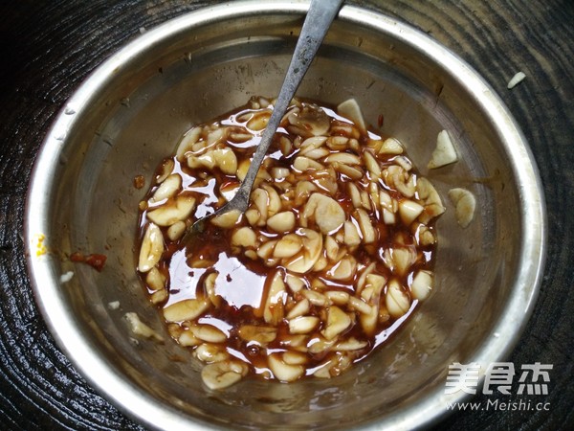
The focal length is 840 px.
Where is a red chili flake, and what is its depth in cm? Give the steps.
Position in the image: (90, 260)
Edge pixels: (70, 256), (104, 262)
Size in the image = √((104 − 70)² + (262 − 256)²) = 35 px
Physical size ≈ 1.3 cm
Depth = focal length × physical size / size in the image = 840 × 1.3 / 35 = 31.2 cm
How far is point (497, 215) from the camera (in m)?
0.307
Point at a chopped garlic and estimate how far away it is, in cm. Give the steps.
Position in the image: (463, 205)
Edge pixels: (458, 188), (467, 226)
Size in the image = √((467 − 458)² + (226 − 188)²) = 39 px
Physical size ≈ 1.5 cm
Depth = focal length × physical size / size in the image = 840 × 1.5 / 39 = 32.3 cm
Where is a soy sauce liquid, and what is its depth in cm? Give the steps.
Position in the image: (253, 273)
Edge pixels: (141, 213), (416, 305)
Size in the image = √((416 − 141)² + (305 − 213)²) = 290 px
Physical size ≈ 11.2 cm
Depth = focal length × physical size / size in the image = 840 × 11.2 / 290 = 32.4 cm
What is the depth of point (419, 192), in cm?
33.9
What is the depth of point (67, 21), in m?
0.365
